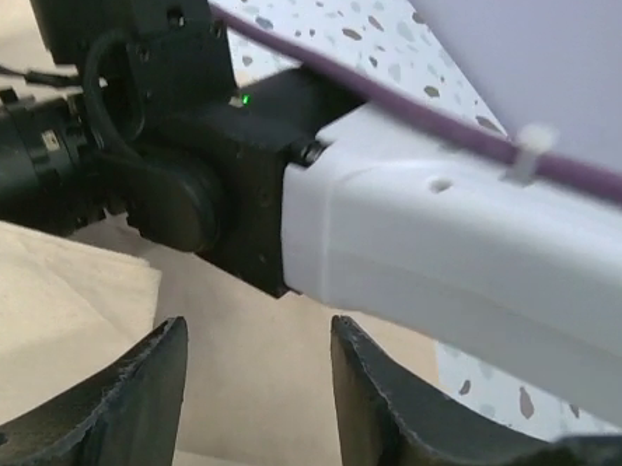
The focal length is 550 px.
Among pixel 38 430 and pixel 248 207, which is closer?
pixel 38 430

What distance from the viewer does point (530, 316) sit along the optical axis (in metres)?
0.14

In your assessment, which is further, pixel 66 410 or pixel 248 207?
pixel 248 207

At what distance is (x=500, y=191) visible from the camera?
14.3 centimetres

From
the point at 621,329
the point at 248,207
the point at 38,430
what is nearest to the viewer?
the point at 38,430

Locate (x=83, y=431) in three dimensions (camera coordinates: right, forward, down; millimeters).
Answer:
(-32, 75, 28)

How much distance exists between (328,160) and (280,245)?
3.5cm

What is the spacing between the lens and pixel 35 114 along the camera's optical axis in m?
0.21

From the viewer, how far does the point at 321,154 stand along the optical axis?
0.521ft

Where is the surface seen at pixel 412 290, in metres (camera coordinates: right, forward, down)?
(0.029, 0.158, 0.016)

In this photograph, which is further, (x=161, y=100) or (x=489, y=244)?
(x=161, y=100)

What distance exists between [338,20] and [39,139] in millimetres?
357

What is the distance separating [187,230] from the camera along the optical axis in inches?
7.09

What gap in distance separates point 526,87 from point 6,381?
0.51m

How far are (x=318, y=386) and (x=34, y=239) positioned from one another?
184 mm

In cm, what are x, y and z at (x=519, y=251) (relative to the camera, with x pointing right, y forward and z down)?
(5.0, 13.4, 0.4)

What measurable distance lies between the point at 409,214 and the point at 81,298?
0.11 m

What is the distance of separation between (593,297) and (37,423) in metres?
0.12

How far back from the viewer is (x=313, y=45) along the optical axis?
18.35 inches

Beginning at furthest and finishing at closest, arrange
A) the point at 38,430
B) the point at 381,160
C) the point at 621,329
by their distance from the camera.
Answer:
the point at 381,160 → the point at 621,329 → the point at 38,430

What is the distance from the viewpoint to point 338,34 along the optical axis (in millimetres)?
492

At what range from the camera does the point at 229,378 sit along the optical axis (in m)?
0.29

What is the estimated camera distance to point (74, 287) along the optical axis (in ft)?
0.59
